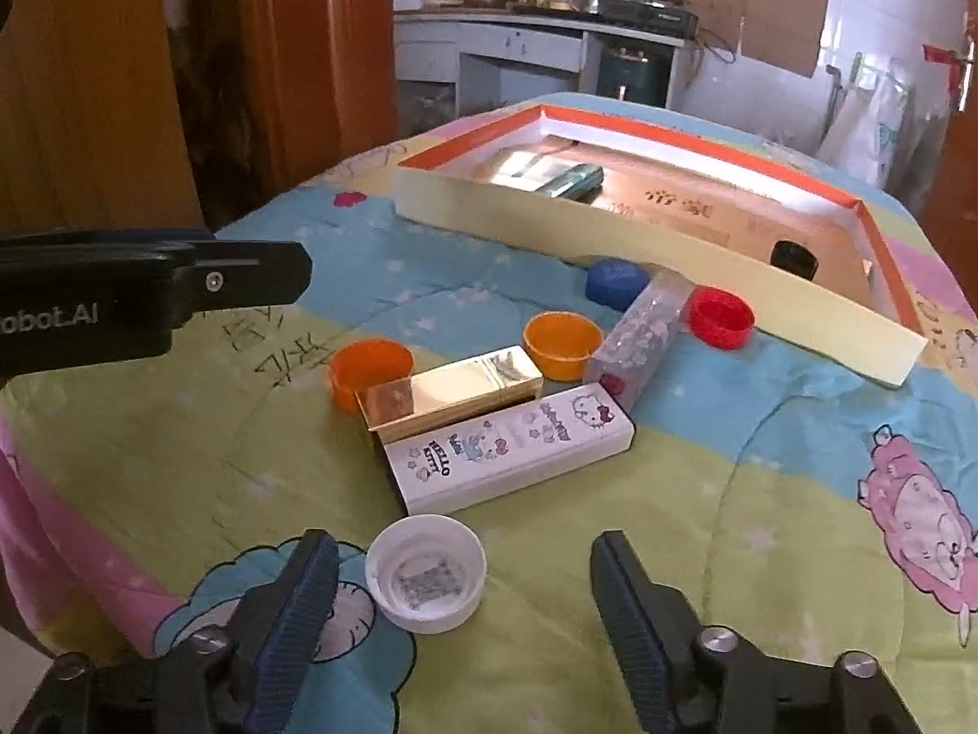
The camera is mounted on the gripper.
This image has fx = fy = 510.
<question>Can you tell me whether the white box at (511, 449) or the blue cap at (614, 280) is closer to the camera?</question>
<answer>The white box is nearer.</answer>
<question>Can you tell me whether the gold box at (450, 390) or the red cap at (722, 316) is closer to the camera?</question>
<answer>The gold box is nearer.</answer>
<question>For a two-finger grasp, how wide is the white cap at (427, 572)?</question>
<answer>About 0.031 m, judging by the image.</answer>
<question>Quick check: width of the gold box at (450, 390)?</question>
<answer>0.020 m</answer>
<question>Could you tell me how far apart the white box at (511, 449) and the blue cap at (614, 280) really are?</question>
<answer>They're about 0.110 m apart.</answer>
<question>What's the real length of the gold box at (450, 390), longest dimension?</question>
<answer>around 0.059 m</answer>
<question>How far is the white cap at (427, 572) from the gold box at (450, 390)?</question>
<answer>About 0.059 m apart.</answer>
